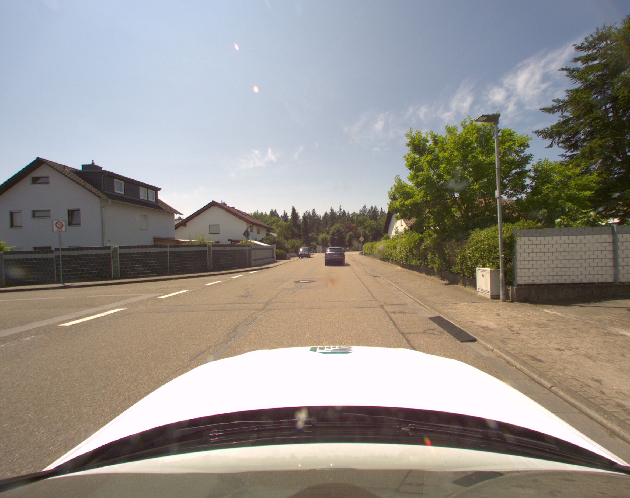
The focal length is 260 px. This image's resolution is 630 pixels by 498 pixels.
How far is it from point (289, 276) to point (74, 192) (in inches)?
744

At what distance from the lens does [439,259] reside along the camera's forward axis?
10.5 metres

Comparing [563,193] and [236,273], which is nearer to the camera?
[563,193]

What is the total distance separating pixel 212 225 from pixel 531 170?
36.1 meters

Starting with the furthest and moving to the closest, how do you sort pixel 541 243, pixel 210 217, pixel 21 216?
pixel 210 217 > pixel 21 216 > pixel 541 243

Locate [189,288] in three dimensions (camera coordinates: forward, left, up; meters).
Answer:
(10.61, 4.90, -1.53)

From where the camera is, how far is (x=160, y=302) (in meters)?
7.66

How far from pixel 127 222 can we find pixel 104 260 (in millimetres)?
8790

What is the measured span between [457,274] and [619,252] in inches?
157

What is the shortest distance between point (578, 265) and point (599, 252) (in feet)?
2.06

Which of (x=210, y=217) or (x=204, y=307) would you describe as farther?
(x=210, y=217)

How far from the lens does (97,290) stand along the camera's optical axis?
34.7ft

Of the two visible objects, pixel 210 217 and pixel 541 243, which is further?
pixel 210 217

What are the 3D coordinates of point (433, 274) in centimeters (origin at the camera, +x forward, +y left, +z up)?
(1202, -560, -120)

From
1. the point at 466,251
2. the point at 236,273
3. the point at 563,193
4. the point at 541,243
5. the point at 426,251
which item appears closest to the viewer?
the point at 541,243

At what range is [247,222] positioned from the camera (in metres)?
37.6

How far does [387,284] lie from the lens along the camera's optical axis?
1058 cm

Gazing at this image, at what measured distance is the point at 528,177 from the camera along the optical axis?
11119 mm

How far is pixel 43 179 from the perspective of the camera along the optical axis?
2180 centimetres

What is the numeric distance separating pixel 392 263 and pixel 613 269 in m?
14.6

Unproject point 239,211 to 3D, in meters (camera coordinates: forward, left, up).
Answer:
(41.82, 11.80, 5.75)

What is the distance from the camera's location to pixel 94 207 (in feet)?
67.4

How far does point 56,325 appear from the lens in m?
5.57
